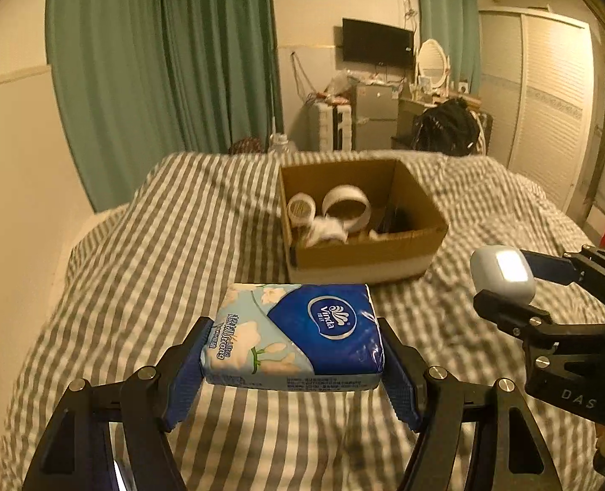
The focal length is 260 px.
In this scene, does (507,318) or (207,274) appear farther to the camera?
(207,274)

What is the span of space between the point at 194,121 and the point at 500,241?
2405 millimetres

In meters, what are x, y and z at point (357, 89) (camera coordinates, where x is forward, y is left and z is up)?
(1.752, -0.449, 1.240)

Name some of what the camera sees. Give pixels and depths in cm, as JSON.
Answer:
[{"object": "wide white tape roll", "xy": [346, 210], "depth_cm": 46.9}, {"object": "blue Vinda tissue pack", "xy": [297, 337], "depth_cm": 9.4}, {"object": "smaller white roll", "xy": [301, 209], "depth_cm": 38.2}, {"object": "open box", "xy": [386, 257], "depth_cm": 32.5}, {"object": "grey-and-white striped cover", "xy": [141, 269], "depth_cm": 26.5}]

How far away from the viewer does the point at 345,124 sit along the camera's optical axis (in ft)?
6.13

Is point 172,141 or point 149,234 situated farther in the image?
point 172,141

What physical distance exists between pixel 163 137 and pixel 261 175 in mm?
1510

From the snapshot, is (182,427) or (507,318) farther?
(182,427)

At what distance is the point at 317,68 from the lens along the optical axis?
192.2cm

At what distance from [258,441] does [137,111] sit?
158.9 centimetres

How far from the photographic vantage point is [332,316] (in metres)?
0.10

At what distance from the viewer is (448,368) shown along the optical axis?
0.23 meters

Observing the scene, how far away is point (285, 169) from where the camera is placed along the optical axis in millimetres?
421

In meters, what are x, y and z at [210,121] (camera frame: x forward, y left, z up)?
(2.088, 0.835, 1.149)

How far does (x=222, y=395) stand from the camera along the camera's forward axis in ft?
0.59

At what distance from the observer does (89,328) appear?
190 mm

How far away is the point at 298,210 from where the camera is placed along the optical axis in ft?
1.26

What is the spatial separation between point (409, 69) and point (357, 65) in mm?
558
